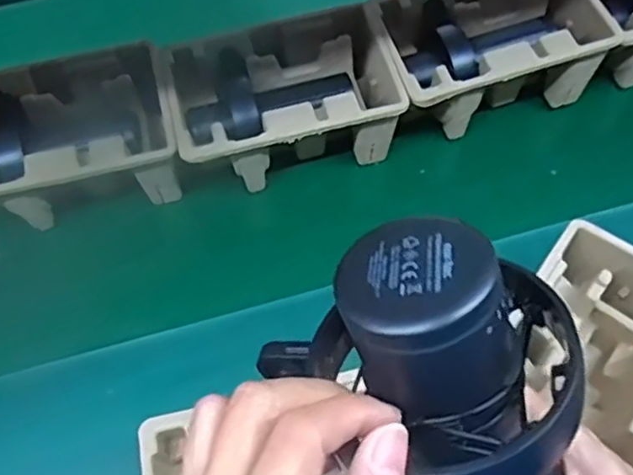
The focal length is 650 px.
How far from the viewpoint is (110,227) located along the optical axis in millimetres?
708

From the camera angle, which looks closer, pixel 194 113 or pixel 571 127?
pixel 194 113

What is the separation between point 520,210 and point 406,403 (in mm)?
567

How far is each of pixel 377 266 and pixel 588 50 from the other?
21.31 inches

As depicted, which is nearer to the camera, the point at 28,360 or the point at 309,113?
the point at 309,113

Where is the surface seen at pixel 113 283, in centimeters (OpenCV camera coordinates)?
(-22.7, 5.1, 72.5)

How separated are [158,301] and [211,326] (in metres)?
0.09

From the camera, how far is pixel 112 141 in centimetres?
61.2

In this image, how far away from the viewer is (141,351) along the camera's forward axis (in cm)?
66.1

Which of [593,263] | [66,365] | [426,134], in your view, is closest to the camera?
[593,263]

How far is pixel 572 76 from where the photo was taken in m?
0.70

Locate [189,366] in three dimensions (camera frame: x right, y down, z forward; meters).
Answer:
(-0.130, 0.133, 0.671)

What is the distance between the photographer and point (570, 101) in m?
0.75

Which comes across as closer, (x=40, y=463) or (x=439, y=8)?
(x=40, y=463)

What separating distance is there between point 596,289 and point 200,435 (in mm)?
422

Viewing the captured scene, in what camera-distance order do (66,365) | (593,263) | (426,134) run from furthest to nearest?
(426,134) > (66,365) > (593,263)

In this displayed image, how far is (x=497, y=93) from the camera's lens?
2.452 feet

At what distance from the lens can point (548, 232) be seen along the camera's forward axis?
2.199 ft

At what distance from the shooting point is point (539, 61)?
2.108ft

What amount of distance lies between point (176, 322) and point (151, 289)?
0.162ft

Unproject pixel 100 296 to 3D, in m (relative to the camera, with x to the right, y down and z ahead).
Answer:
(-0.242, 0.067, 0.729)

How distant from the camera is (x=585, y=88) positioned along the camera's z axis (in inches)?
29.70

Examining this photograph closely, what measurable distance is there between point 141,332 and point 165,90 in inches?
10.78
